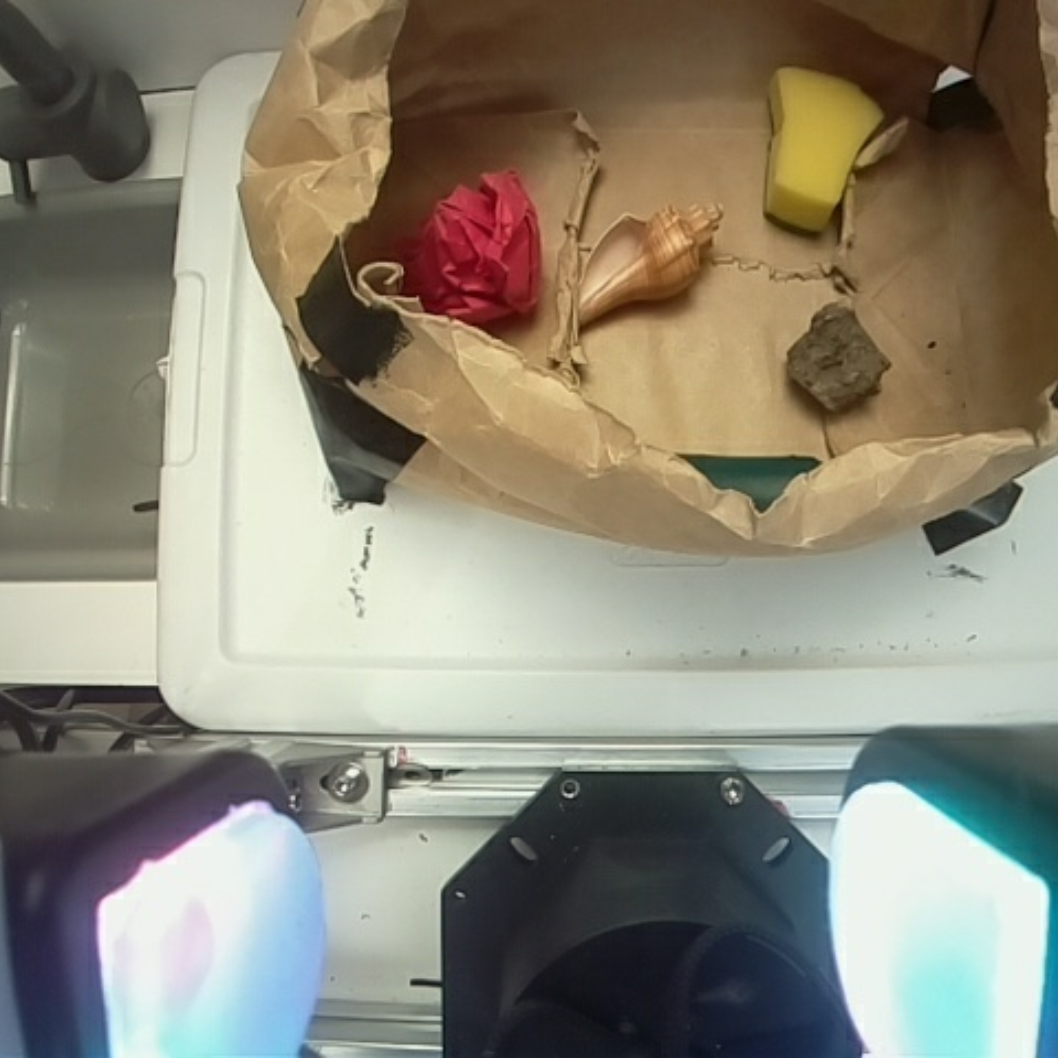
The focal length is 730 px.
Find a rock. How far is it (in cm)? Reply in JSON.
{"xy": [836, 358], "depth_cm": 26.8}
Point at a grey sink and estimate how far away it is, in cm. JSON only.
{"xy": [9, 419], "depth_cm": 36.3}
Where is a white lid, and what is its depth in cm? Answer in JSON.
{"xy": [649, 642], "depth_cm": 29.0}
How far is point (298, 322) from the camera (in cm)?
18.5
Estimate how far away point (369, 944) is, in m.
0.292
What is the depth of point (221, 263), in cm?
31.1
